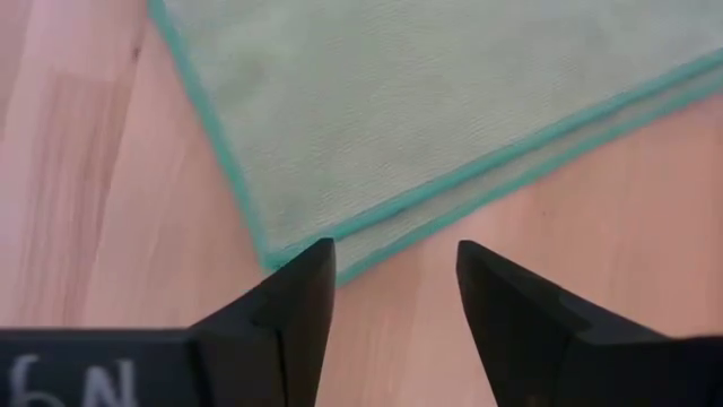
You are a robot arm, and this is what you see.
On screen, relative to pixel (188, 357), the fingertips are higher.
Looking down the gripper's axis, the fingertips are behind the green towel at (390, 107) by 9.3 cm.
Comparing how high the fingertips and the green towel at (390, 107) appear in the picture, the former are lower.
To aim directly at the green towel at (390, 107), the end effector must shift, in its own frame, up.
